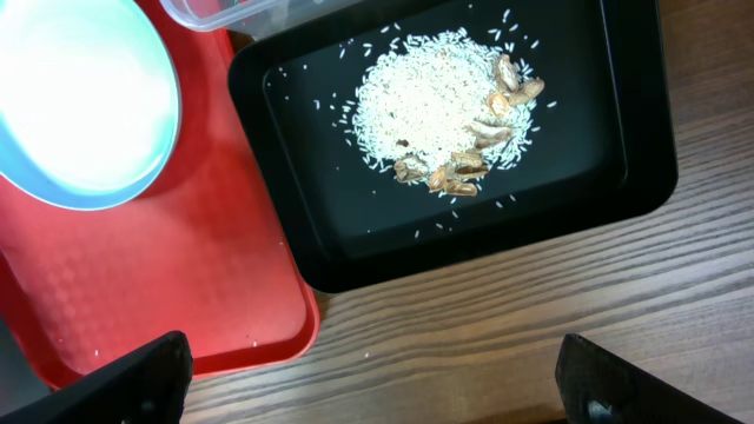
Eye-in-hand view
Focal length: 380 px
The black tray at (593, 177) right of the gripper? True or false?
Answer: True
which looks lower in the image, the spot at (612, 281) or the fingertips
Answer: The fingertips
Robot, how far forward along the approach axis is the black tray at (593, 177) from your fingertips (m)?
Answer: 0.202
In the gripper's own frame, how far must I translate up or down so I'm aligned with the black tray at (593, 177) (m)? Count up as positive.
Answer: -0.025
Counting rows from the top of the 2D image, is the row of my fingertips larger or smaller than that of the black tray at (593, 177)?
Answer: Larger
